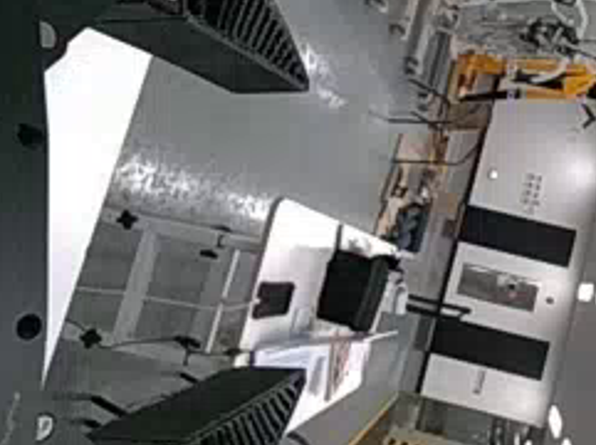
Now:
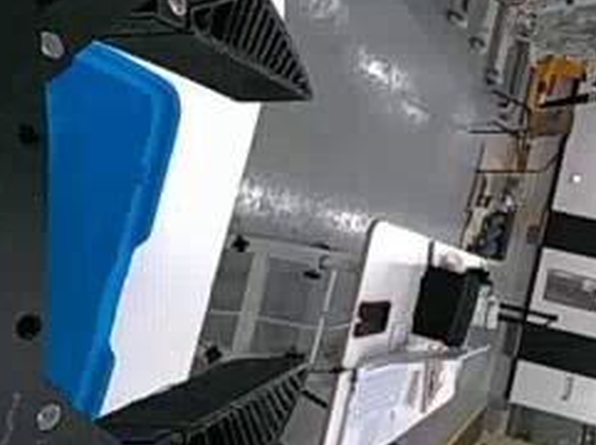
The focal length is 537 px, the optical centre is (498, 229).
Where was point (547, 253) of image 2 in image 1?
[463, 247]
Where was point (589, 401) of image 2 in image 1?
[500, 395]
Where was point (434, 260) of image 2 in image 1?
[342, 244]
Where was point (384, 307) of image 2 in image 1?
[287, 290]
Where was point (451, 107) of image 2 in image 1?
[368, 94]
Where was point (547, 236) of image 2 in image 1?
[463, 230]
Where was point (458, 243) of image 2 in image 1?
[371, 231]
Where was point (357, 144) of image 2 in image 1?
[265, 124]
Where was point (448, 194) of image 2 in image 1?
[363, 183]
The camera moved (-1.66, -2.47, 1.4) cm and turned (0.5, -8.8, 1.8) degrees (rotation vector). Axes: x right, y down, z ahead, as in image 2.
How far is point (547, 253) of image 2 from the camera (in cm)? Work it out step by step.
In image 1: (463, 247)
Lens distortion: small
With the camera's turn undone = (463, 247) rotated by (-0.5, 8.8, -1.8) degrees = (546, 252)
Disparity in x = 546 - 547 = -1 px, too small to triangulate
Estimated depth ≈ 903.4 cm
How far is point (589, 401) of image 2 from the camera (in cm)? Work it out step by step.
In image 1: (500, 395)
Lens distortion: small
With the camera's turn undone = (500, 395) rotated by (-0.5, 8.8, -1.8) degrees = (589, 401)
Disparity in x = 589 - 589 = 0 px, too small to triangulate
Estimated depth ≈ 890.8 cm
